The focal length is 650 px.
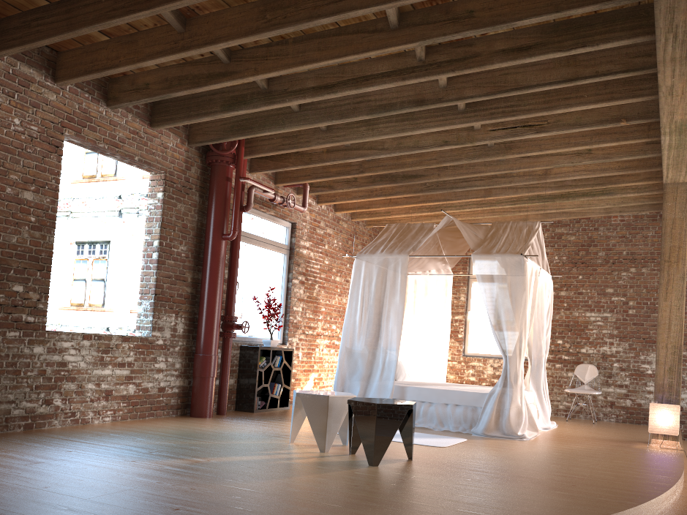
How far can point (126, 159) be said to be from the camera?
6889 mm

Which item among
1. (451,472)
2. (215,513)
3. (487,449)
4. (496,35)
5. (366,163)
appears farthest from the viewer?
(366,163)

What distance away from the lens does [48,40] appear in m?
5.29

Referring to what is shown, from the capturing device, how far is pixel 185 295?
7.51 metres

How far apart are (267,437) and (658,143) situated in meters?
5.48

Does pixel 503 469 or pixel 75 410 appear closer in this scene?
pixel 503 469

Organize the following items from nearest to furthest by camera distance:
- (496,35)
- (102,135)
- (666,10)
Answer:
(666,10) → (496,35) → (102,135)

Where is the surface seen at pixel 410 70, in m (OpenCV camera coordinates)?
(0.58, -1.62, 5.75)

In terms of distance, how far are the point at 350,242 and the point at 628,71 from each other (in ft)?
20.6

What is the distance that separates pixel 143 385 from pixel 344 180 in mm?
4049

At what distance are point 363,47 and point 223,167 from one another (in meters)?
2.93

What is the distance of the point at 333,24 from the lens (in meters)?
5.41

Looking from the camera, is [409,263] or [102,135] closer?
[102,135]

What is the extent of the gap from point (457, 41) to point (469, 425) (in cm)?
417

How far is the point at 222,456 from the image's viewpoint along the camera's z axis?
494cm

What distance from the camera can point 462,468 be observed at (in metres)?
5.00

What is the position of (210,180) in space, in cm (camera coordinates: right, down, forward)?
(-155, -89, 774)

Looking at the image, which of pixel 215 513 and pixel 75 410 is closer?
pixel 215 513

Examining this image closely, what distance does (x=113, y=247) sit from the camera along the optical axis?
22.3m

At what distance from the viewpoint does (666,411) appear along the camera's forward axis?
6907 millimetres

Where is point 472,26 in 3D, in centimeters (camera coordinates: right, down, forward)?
(95, -170, 489)

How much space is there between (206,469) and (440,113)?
4292 mm

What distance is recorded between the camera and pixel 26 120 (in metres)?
5.81
